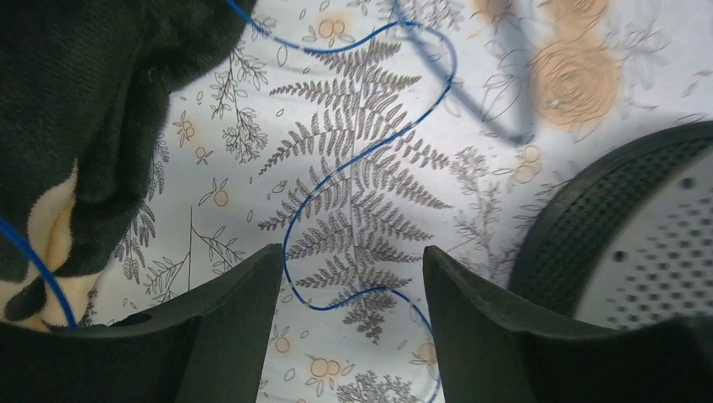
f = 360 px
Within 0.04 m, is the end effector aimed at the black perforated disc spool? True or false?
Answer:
False
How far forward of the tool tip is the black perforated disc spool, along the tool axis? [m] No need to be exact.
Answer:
0.01
